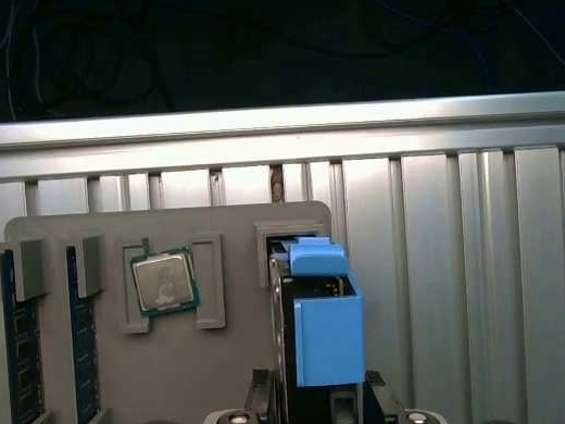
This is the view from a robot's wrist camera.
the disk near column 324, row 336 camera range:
4.9 in
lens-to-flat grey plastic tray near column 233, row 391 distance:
10.9 in
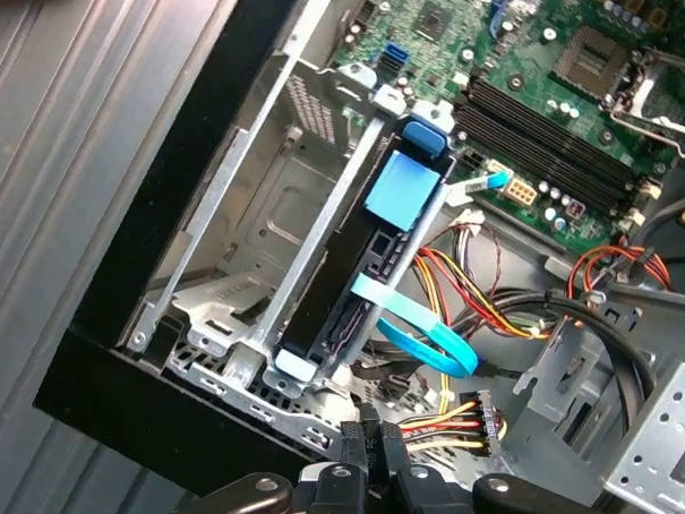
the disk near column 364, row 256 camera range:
7.3 in
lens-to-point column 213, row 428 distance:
6.7 in
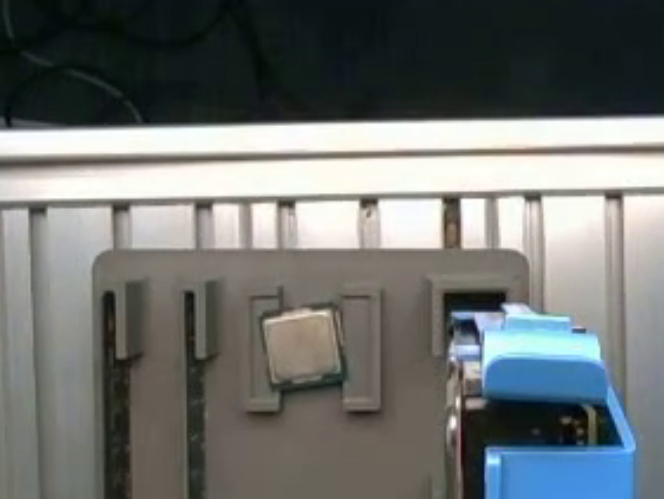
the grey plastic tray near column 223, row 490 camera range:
18.0 in
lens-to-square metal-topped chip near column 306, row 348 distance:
17.3 in
